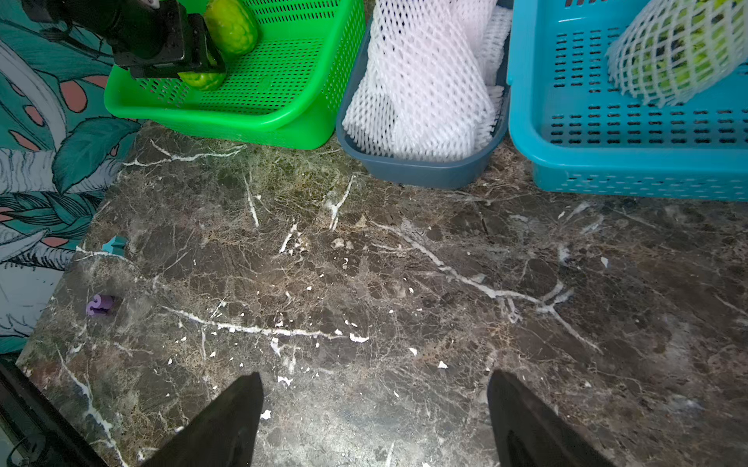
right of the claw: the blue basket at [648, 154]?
Yep.
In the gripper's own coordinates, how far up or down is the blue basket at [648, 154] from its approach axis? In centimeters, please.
6 cm up.
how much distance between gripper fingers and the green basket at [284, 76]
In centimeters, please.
About 45 cm.
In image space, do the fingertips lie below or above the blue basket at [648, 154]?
Below.
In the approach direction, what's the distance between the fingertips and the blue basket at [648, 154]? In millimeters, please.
About 88 mm.
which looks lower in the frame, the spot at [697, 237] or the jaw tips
The jaw tips.
